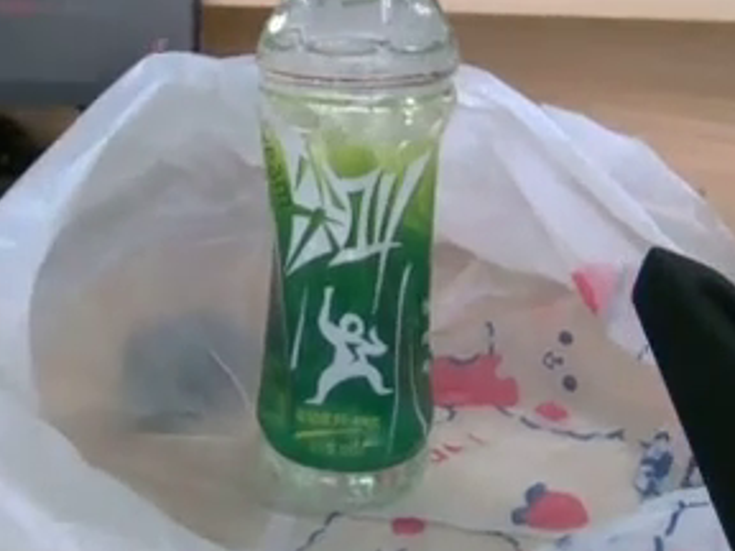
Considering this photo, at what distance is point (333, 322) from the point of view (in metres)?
0.296

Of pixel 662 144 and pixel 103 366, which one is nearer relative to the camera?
pixel 103 366

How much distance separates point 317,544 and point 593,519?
0.105 meters

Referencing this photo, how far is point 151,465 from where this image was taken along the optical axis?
1.063 feet

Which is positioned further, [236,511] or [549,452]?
[549,452]

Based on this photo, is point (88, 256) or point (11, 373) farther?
point (88, 256)

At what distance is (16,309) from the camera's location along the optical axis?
225 millimetres

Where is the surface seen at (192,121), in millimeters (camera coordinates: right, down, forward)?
(-67, -58, 316)

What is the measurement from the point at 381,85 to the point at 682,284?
16.6 centimetres

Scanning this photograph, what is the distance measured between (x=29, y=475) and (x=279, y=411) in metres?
0.116

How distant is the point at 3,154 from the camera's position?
2.195ft

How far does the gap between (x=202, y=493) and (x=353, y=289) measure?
101 mm

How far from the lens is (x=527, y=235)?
405mm

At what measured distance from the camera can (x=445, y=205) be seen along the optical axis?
40.0 cm

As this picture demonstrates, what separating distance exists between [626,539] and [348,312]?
11.3 cm

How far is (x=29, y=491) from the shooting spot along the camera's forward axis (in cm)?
21.3

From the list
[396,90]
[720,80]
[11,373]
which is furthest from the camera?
[720,80]

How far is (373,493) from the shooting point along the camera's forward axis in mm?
321

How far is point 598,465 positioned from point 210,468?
16.0 centimetres

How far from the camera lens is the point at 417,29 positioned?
26.9 cm

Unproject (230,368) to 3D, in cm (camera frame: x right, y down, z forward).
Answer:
(-6.2, 4.3, 37.5)

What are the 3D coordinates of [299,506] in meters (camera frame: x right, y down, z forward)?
(-0.026, 0.088, 0.314)

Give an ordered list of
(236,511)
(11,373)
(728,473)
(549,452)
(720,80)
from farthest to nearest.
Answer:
(720,80)
(549,452)
(236,511)
(11,373)
(728,473)
